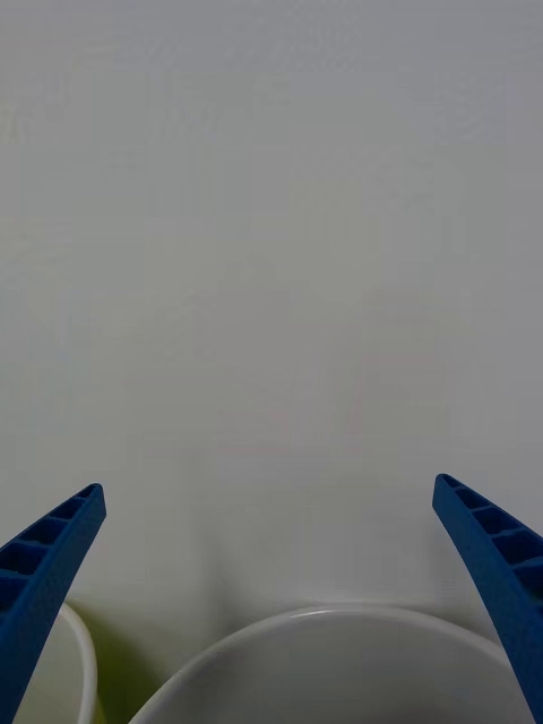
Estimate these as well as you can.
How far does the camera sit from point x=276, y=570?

0.220 metres.

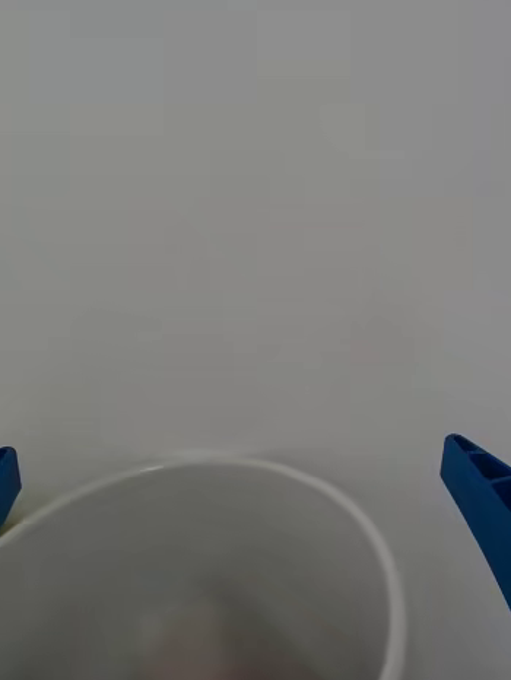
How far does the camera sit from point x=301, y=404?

0.320 metres.

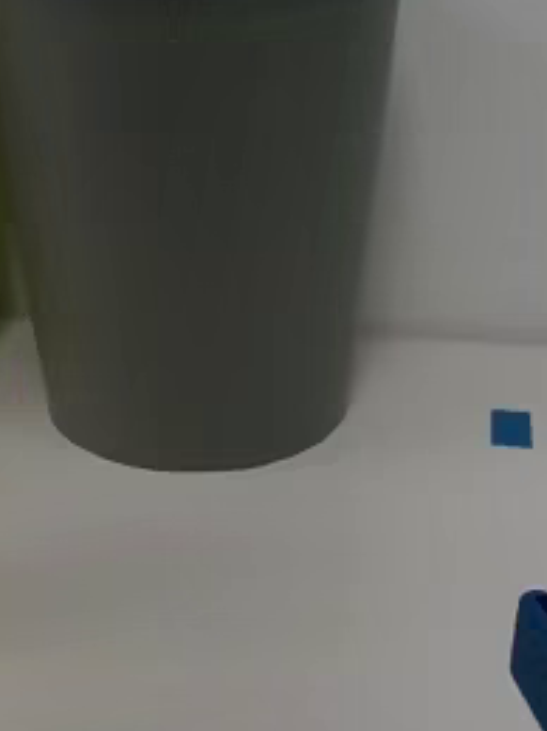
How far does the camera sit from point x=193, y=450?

0.514 metres.

